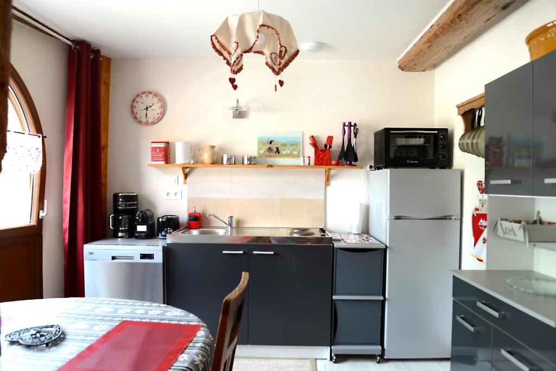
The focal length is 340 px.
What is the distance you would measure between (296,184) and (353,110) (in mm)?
905

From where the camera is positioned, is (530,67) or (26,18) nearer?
(530,67)

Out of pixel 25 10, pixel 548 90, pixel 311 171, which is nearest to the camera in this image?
pixel 548 90

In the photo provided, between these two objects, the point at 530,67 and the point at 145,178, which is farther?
the point at 145,178

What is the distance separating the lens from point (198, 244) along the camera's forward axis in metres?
2.73

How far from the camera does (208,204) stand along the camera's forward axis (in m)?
3.28

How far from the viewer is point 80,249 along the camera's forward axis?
9.36ft

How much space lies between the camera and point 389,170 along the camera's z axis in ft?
8.70

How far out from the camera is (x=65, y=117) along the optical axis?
2922mm

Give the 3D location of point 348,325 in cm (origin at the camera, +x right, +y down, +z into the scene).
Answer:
(57, 113, 272)

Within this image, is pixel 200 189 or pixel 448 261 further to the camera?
pixel 200 189

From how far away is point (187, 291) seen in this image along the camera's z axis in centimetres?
272

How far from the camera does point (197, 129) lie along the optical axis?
10.8 feet

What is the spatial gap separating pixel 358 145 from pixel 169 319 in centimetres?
237

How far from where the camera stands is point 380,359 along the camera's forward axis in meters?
2.72

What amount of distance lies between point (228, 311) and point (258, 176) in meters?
2.19

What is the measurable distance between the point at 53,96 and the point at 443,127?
11.0ft

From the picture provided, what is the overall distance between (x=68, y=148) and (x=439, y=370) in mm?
3462

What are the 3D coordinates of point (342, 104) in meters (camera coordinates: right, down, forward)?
(0.62, -0.78, 3.26)

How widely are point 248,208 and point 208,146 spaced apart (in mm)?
700

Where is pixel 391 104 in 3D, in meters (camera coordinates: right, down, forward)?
(1.10, -0.79, 3.26)

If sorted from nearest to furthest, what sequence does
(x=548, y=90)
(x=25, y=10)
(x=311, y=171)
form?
(x=548, y=90), (x=25, y=10), (x=311, y=171)

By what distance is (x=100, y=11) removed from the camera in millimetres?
2383
